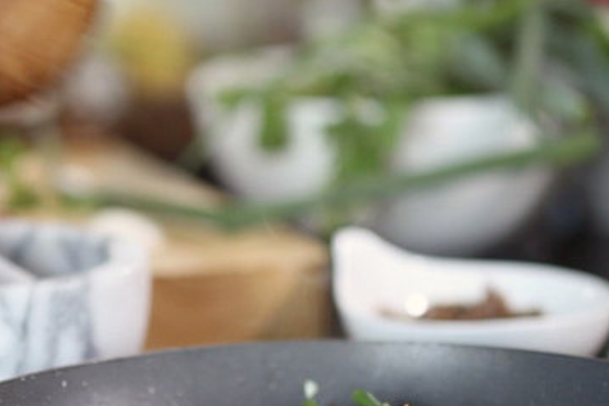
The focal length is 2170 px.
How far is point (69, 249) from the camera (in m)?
0.807
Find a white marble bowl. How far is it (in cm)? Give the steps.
Location: (415, 150)
Opposite edges: (193, 113), (541, 198)
Apparent size = √((541 − 193)² + (198 − 113)²) = 358 px
Actual size ≈ 17.0 cm
Distance = focal length × actual size ÷ apparent size = 2170 × 17.0 ÷ 358 = 103.0 cm
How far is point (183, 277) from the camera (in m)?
0.901
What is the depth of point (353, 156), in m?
0.992
